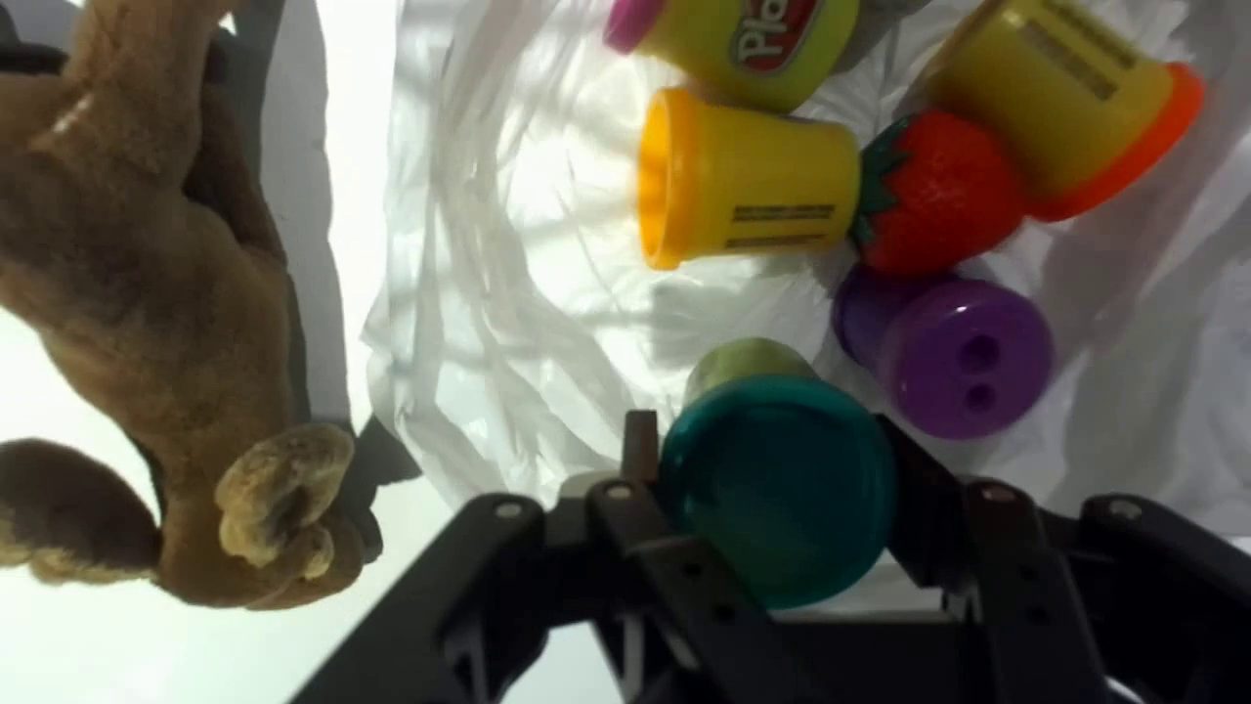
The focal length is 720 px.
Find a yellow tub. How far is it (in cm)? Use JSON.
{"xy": [772, 185], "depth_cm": 19.4}
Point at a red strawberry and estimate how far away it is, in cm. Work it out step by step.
Position in the image: (943, 191)
Endpoints: (896, 123), (958, 262)
Span in the image = sqrt((958 - 896)^2 + (262 - 123)^2) = 152 px
Physical span ≈ 4.3 cm
Depth = focal length * physical span / span in the image = 720 * 4.3 / 152 = 20.4 cm
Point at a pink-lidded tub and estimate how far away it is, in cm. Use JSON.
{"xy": [756, 44], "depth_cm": 18.3}
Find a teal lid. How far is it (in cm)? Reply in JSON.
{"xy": [781, 509], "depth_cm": 15.3}
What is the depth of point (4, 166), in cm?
14.4
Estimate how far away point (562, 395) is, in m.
0.23
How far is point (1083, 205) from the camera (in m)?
0.20
